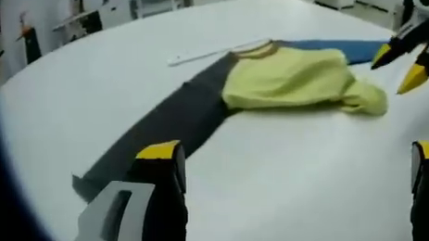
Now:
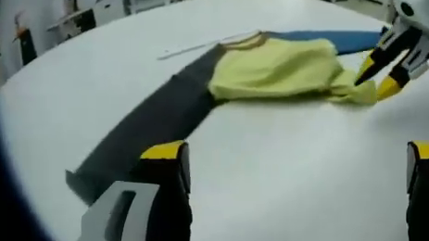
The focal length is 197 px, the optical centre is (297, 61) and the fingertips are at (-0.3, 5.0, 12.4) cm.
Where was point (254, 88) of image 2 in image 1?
[269, 98]
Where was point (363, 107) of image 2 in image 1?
[374, 117]
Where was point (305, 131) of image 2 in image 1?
[320, 140]
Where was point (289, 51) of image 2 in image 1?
[303, 61]
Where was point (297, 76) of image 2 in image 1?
[311, 86]
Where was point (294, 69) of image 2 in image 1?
[308, 79]
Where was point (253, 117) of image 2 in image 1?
[268, 126]
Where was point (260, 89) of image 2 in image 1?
[275, 99]
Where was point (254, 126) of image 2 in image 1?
[269, 135]
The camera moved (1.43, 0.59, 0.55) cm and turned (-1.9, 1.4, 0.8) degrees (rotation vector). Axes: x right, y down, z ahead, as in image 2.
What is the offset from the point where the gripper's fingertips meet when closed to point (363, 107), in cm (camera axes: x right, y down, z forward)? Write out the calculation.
In image 1: (374, 117)
Lens distortion: small
Corrected for the turn = (374, 117) rotated by (1.9, -1.4, -0.8) degrees = (369, 109)
Disparity in x = 369 − 363 = 6 px, too small to triangulate
Depth ≈ 29.3 cm
Right of the camera ≈ 10.4 cm
Down from the camera ≈ 7.2 cm
Offset = (right, down, depth) − fingertips = (10.4, 7.2, 29.3) − (-0.3, 5.0, 12.4) = (10.7, 2.2, 16.9) cm
Between the fingers? no
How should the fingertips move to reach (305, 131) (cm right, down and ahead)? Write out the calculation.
In image 1: (320, 140)
Lens distortion: too large to triangulate
Depth ≈ 24.9 cm
Right of the camera ≈ 1.1 cm
Down from the camera ≈ 9.2 cm
Offset = (right, down, depth) − fingertips = (1.1, 9.2, 24.9) − (-0.3, 5.0, 12.4) = (1.4, 4.2, 12.5) cm
Between the fingers? no
